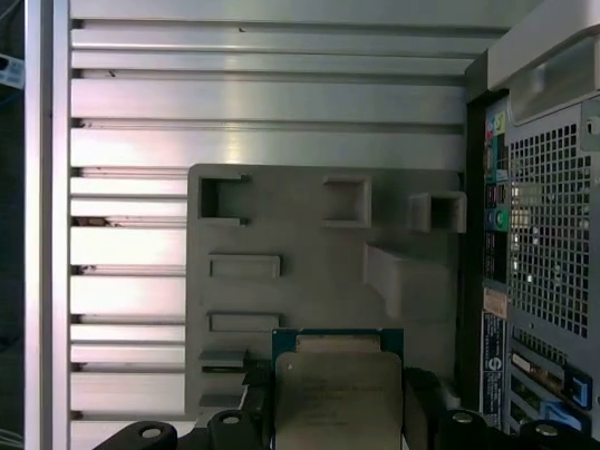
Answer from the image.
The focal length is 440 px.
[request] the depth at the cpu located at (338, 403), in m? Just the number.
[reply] 0.144
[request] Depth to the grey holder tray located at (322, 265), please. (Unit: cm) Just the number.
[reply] 35.1
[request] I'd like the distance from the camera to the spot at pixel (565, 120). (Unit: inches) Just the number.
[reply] 9.1
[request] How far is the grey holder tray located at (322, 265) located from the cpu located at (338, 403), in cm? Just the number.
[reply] 20.9
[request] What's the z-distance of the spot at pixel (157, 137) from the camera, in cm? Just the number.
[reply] 35.3
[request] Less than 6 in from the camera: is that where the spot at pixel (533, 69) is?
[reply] No
